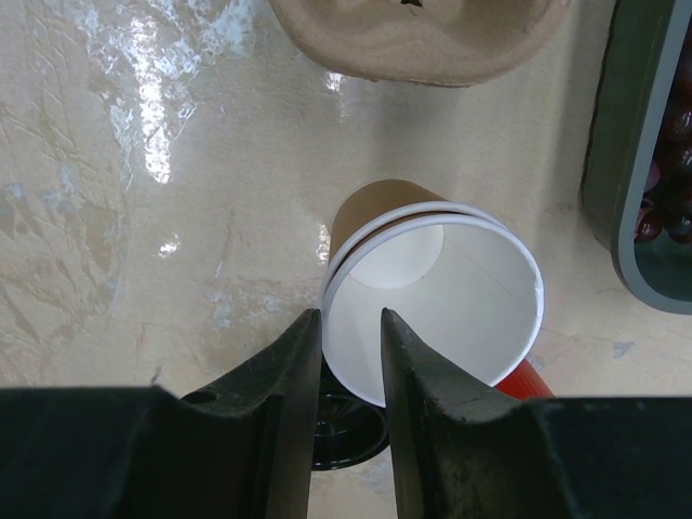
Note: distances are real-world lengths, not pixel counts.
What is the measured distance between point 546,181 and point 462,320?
11.4 cm

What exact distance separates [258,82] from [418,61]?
0.342 feet

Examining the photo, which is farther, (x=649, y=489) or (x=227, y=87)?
(x=227, y=87)

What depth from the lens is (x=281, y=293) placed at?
0.27 m

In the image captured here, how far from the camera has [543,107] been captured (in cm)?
23.9

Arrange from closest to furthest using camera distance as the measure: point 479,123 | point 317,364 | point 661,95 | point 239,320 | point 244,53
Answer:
point 317,364 → point 661,95 → point 244,53 → point 479,123 → point 239,320

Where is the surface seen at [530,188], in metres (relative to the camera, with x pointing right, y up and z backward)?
(0.108, 0.047, -0.259)

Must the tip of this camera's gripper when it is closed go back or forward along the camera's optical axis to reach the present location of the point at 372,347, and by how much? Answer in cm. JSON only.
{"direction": "forward", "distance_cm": 5.3}

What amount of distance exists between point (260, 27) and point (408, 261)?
150mm

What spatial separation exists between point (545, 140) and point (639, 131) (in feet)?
0.21

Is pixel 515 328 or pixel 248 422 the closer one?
pixel 248 422

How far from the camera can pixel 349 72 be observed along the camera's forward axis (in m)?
0.15

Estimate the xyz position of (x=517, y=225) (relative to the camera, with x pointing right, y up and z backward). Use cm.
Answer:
(10.3, 2.6, -26.9)

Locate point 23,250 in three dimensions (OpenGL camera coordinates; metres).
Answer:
(-0.188, 0.009, -0.238)

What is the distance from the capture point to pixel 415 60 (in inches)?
5.65

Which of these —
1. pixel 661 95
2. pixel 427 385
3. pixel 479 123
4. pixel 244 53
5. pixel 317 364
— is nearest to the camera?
pixel 427 385

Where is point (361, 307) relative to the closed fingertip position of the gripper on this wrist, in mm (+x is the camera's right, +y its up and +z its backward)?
(5, -5, -85)

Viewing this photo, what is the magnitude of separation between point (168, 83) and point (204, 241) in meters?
0.09

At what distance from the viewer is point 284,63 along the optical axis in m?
0.21

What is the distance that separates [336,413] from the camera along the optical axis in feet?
0.91

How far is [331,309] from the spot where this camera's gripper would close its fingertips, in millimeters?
18

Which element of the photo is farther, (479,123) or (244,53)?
(479,123)

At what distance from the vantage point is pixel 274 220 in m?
0.25

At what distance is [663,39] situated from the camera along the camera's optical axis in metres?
0.17

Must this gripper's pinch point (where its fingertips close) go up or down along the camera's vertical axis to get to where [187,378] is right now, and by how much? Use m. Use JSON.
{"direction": "down", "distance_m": 0.059}

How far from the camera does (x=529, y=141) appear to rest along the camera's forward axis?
246 mm

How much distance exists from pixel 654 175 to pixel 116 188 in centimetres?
28.5
